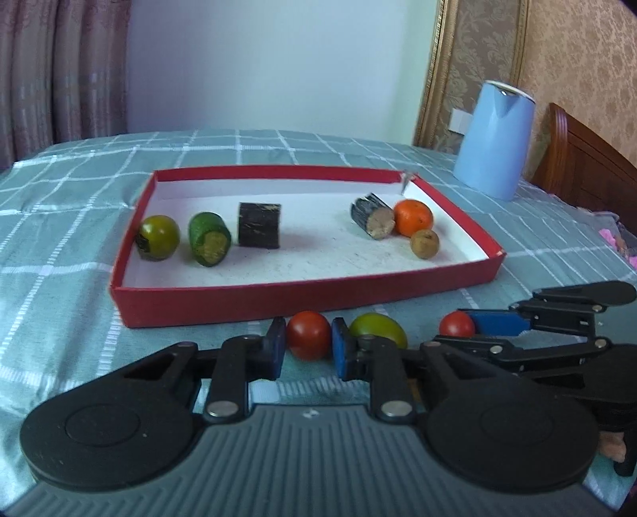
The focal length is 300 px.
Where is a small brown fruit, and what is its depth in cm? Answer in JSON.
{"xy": [425, 243], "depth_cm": 25.4}
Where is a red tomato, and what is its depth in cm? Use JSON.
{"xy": [308, 334], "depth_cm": 14.0}
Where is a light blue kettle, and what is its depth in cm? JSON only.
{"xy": [492, 156], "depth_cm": 48.3}
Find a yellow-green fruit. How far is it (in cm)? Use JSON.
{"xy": [374, 323], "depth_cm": 15.3}
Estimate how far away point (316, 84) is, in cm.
100.6
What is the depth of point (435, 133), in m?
0.988
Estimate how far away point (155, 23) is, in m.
0.816
